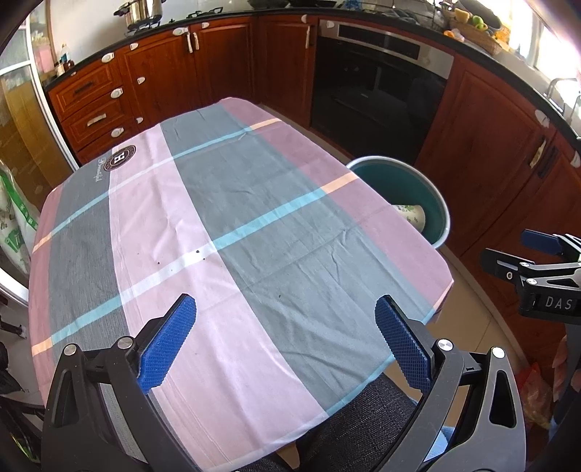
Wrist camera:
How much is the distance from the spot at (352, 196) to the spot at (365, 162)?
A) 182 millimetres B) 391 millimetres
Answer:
A
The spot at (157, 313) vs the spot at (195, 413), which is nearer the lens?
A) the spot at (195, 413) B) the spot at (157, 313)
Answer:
A
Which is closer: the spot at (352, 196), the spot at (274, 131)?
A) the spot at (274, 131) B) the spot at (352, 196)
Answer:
B
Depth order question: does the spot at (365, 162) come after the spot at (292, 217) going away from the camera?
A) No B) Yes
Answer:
B
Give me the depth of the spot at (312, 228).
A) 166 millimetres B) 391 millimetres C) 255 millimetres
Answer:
C
